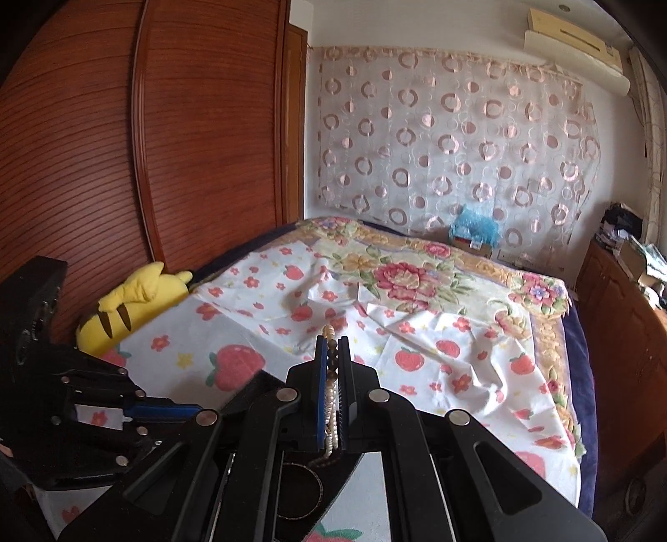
### Do you have the box in sight?
Yep.

### For this image, determine the depth of the yellow plush toy. Measure in centimeters. Just the number.
51.4

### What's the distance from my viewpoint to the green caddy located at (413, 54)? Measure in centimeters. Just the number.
No green caddy visible.

